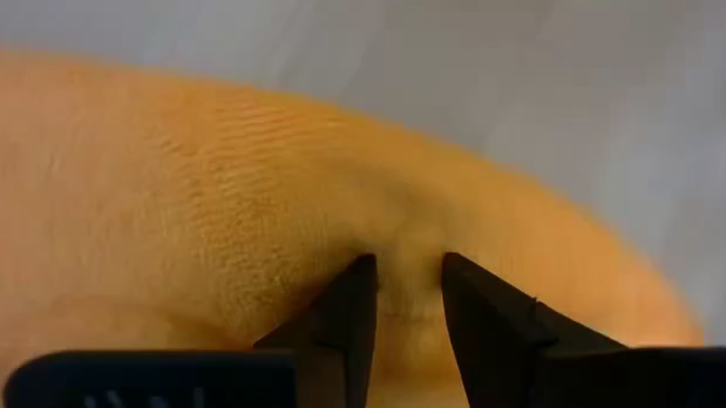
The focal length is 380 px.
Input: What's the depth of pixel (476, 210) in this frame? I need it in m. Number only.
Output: 0.110
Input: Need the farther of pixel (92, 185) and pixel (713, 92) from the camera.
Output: pixel (713, 92)
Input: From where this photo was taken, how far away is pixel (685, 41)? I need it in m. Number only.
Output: 0.135
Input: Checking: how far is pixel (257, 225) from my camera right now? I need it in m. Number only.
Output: 0.094
